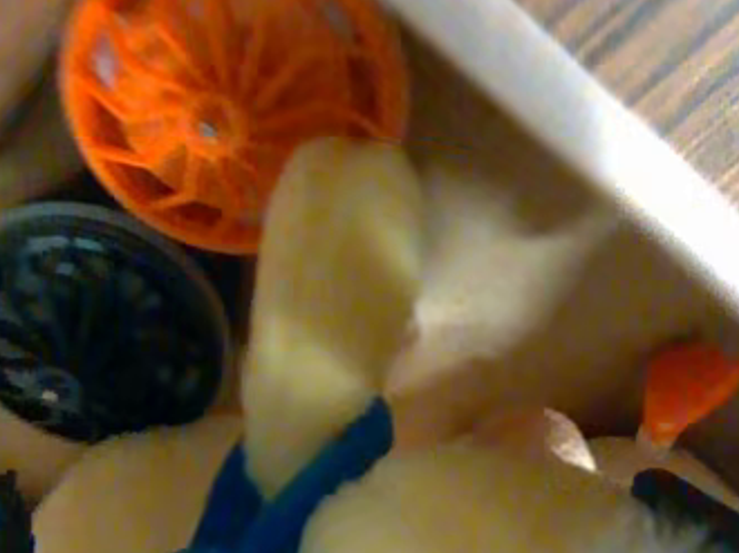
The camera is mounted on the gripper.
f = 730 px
To point right at the orange disc at pixel <231, 54>, I need to shift one centimetre to the left and five centimetres up.
The range from the camera to the orange disc at pixel <231, 54> is eleven centimetres.
